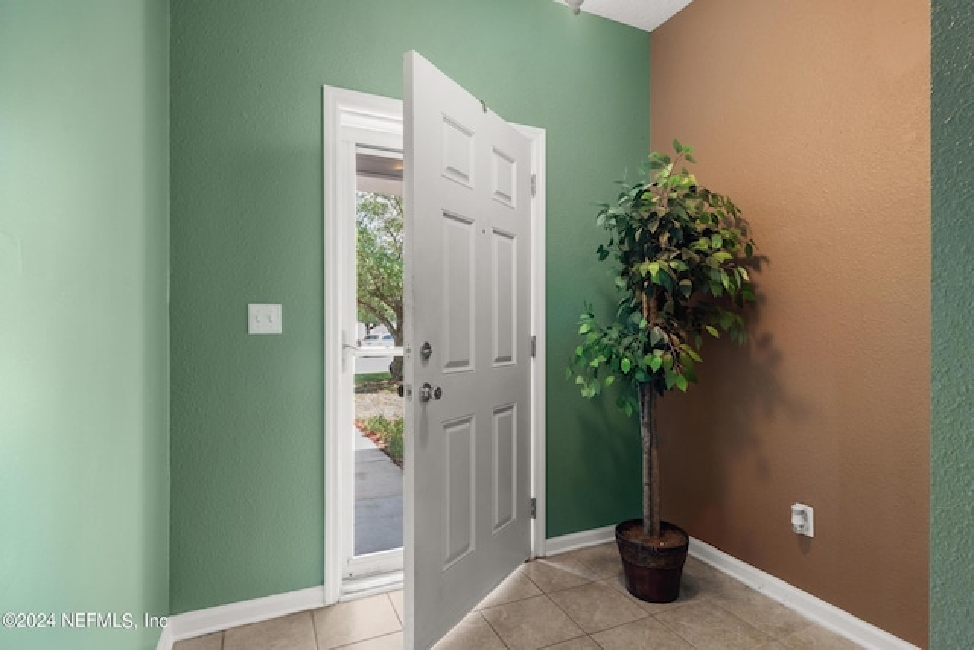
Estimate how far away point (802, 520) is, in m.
2.00
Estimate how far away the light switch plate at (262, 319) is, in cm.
196.6
